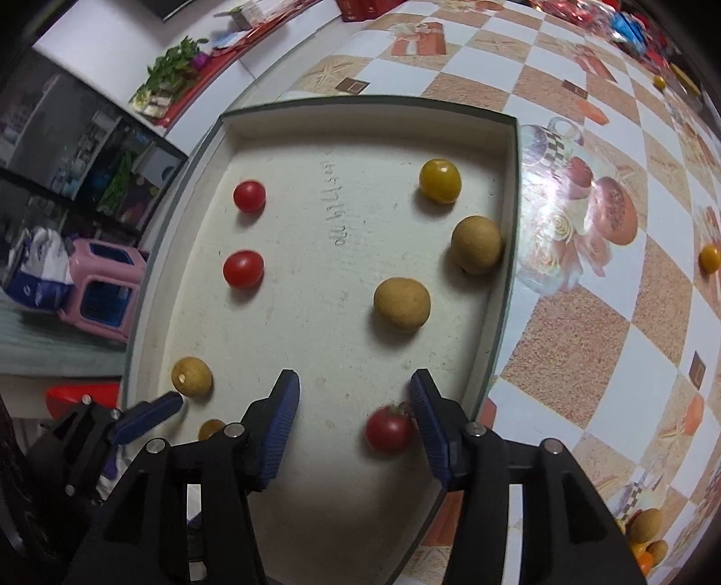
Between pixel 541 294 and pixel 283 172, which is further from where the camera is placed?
pixel 283 172

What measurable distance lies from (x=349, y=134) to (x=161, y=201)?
1380 millimetres

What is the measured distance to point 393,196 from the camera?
146 mm

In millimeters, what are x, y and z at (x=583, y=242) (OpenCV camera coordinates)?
(131, -37, 114)

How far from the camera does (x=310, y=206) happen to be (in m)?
0.158

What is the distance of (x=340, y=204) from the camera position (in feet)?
0.502

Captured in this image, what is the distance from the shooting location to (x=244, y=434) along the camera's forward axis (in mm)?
76

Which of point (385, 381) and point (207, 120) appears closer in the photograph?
point (385, 381)

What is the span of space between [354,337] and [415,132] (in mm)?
129

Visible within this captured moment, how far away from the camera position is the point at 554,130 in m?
0.127

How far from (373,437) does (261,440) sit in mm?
59

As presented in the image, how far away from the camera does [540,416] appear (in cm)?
10.9

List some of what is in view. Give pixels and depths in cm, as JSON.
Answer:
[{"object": "yellow tomato", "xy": [440, 180], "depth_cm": 12.3}, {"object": "checked tablecloth", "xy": [586, 338], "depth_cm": 10.7}, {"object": "red cherry tomato", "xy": [390, 432], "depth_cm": 11.4}]

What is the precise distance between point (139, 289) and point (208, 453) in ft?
0.490

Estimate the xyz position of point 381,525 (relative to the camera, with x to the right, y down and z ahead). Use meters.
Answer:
(0.016, 0.121, 0.118)

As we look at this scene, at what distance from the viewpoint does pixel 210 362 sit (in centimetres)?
16.1

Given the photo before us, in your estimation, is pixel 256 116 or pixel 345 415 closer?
pixel 345 415

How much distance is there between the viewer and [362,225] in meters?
0.147
